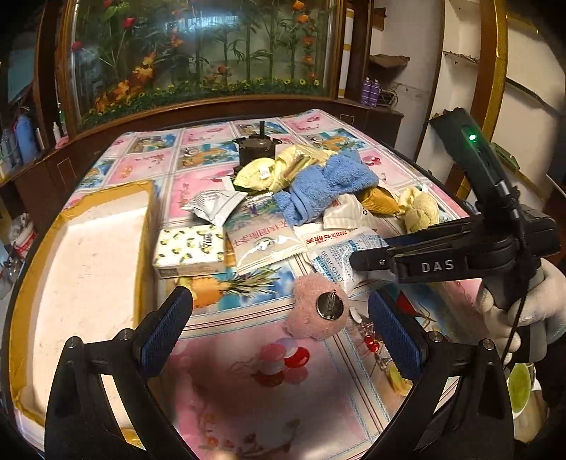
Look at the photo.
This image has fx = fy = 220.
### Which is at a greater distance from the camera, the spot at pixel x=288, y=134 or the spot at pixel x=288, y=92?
the spot at pixel x=288, y=92

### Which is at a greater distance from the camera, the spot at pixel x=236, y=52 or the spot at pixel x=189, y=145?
the spot at pixel x=236, y=52

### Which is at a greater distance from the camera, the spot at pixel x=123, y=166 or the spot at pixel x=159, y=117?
the spot at pixel x=159, y=117

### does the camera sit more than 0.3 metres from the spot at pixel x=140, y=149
yes

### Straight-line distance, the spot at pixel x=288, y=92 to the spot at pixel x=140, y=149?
1.157 metres

